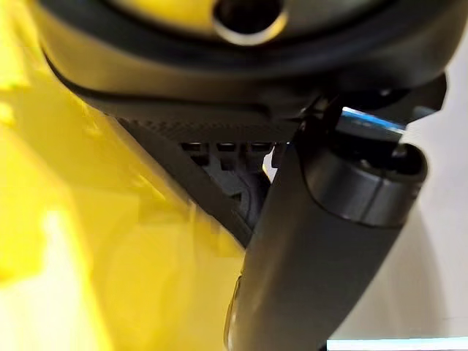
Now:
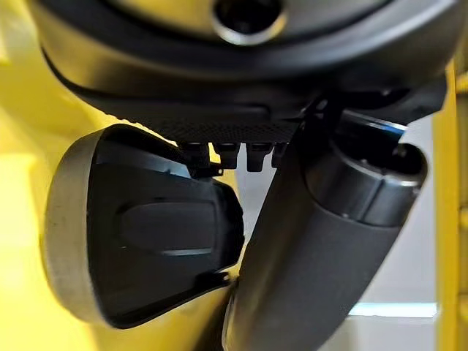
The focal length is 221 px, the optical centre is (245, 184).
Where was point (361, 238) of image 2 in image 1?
on the gripper
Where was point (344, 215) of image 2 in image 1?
on the gripper
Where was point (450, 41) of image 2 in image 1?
on the gripper
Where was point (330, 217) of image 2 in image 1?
on the gripper
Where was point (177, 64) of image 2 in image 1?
on the gripper
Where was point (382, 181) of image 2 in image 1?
on the gripper
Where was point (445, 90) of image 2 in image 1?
on the gripper
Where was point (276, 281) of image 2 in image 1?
on the gripper
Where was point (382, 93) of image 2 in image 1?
on the gripper
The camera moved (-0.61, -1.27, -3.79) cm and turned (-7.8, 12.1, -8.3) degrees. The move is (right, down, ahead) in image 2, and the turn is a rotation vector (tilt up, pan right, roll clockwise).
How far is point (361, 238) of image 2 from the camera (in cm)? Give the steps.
In image 1: it moves with the camera, so can't triangulate
Depth ≈ 4.7 cm
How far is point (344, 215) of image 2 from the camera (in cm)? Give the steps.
In image 1: it moves with the camera, so can't triangulate
Depth ≈ 4.5 cm
